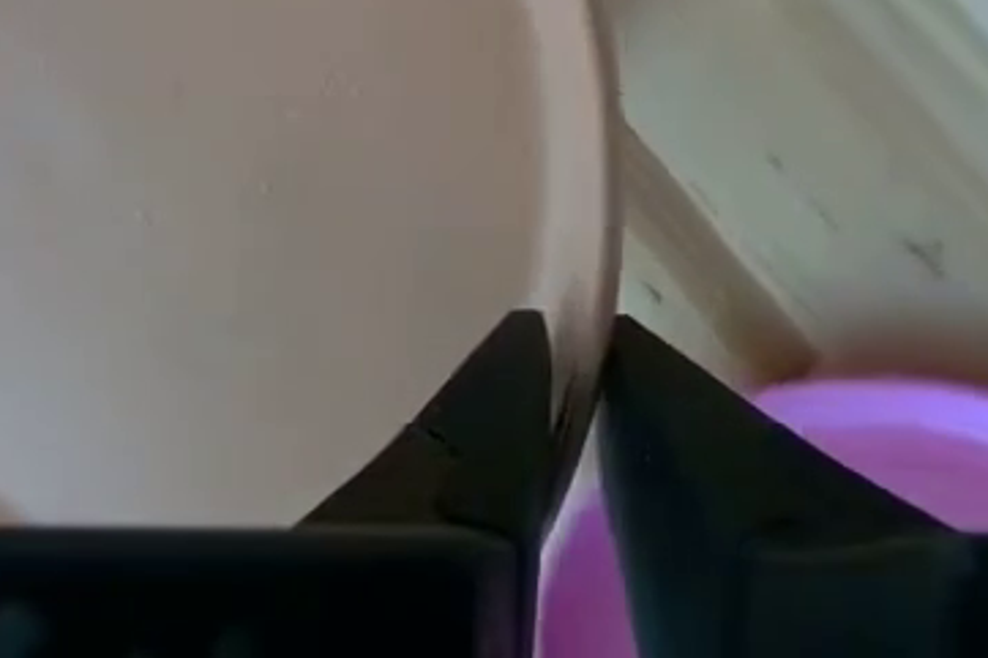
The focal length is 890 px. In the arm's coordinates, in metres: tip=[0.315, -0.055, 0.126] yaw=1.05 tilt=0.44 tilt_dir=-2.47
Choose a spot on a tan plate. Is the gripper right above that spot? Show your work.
Tan plate: pixel (115, 135)
Going straight down, the gripper lands at: (751, 181)
Gap right in the picture ≈ -0.073 m
Gap up in the picture ≈ 0.024 m
Picture right, in the arm's axes = (cos(yaw), sin(yaw)) = (cos(1.05), sin(1.05)) = (0.498, 0.867)
Picture up, in the arm's axes = (-sin(yaw), cos(yaw)) = (-0.867, 0.498)
Move = gap right × picture right + gap up × picture up = -0.073 × (0.498, 0.867) + 0.024 × (-0.867, 0.498) = (-0.057, -0.051) m
New position = tip + move = (0.315, -0.055) + (-0.057, -0.051) = (0.258, -0.106) m
Length of the move = √((-0.057)² + (-0.051)²) = 0.076 m
Lined up (within 0.02 m)? 0.076 ≥ 0.02, so no
